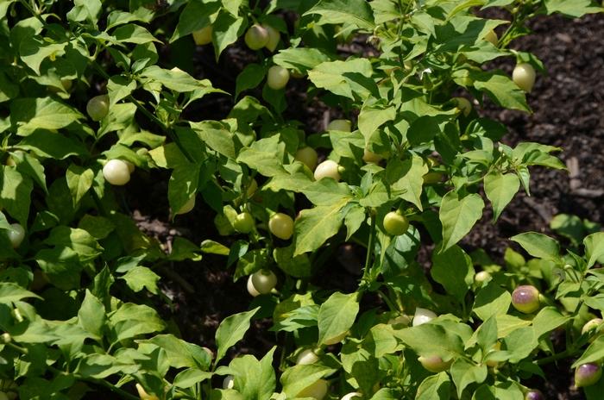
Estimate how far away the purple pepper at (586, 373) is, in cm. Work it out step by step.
Edge pixels: (574, 374), (601, 374)
True span: about 9.2 cm
Apparent span = 601 - 574 = 27 px
Focal length: about 830 px
Distance = focal length * true span / apparent span = 830 * 9.2 / 27 = 282.8 cm
